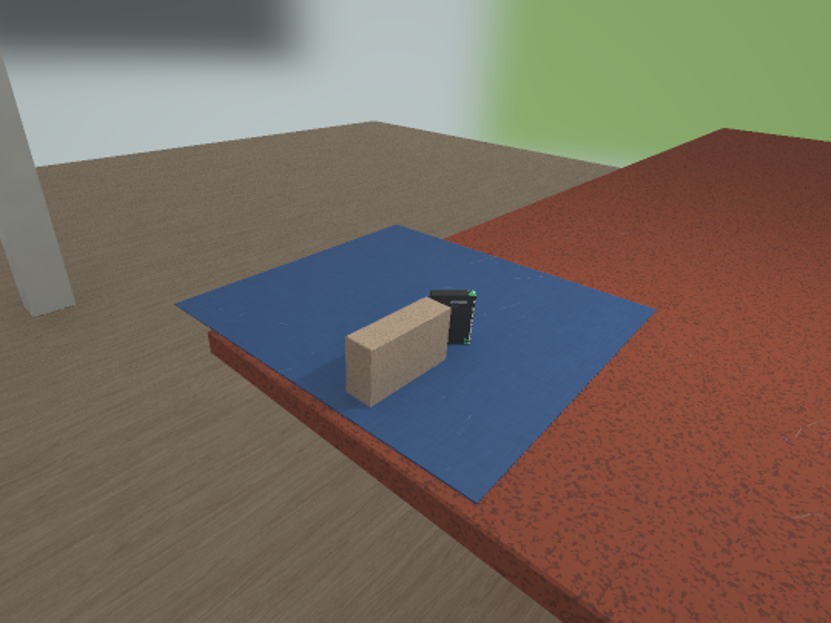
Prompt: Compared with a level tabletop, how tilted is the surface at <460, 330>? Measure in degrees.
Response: 90 degrees.

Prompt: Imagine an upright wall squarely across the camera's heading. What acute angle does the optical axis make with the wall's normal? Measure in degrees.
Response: 29 degrees.

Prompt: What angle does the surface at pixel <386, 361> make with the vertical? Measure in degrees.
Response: 0 degrees.

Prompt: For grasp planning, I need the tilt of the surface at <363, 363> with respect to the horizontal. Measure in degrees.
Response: 90 degrees.

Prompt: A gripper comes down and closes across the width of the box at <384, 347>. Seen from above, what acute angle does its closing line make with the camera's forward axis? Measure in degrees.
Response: 49 degrees.

